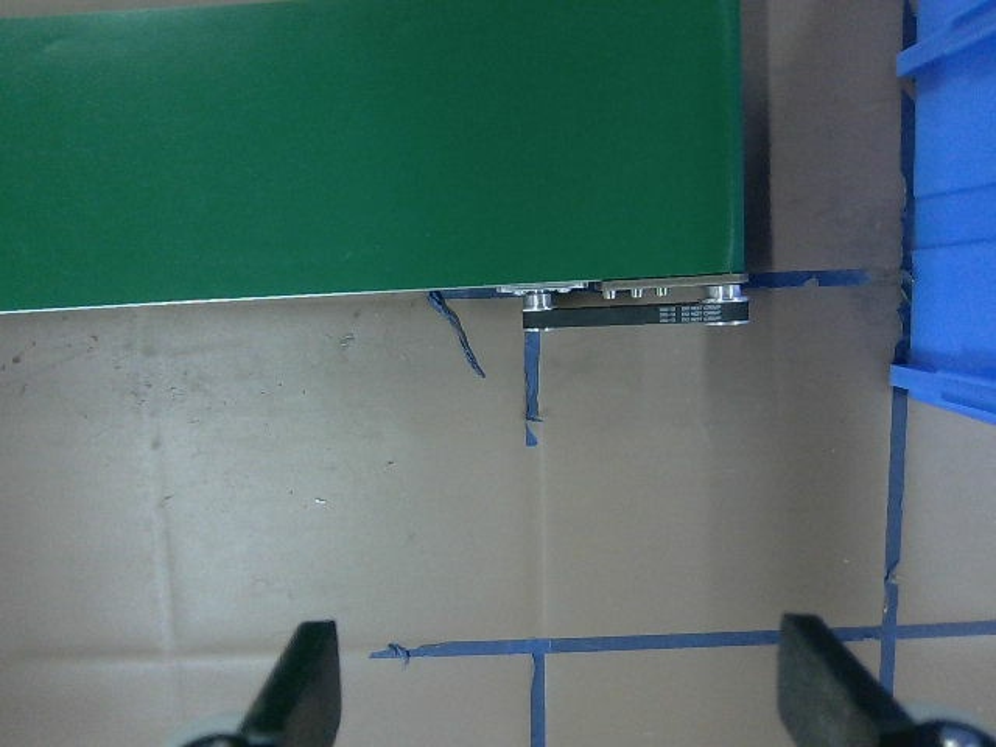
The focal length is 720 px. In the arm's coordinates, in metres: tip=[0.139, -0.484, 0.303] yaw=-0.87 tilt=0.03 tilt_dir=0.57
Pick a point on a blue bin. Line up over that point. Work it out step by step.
Blue bin: at (950, 372)
Spot straight below the gripper: (520, 433)
Offset right in the image ≈ 0.239 m
Offset up in the image ≈ 0.039 m
Image right, in the arm's axes = (cos(yaw), sin(yaw)) = (cos(-0.87), sin(-0.87)) = (0.645, -0.764)
Image up, in the arm's axes = (-sin(yaw), cos(yaw)) = (0.764, 0.645)
Move = offset right × image right + offset up × image up = 0.239 × (0.645, -0.764) + 0.039 × (0.764, 0.645) = (0.184, -0.157) m
New position = tip + move = (0.139, -0.484) + (0.184, -0.157) = (0.323, -0.641) m
Distance to move = √(0.184² + (-0.157)²) = 0.242 m
Already lined up (within 0.02 m)? 0.242 ≥ 0.02, so no
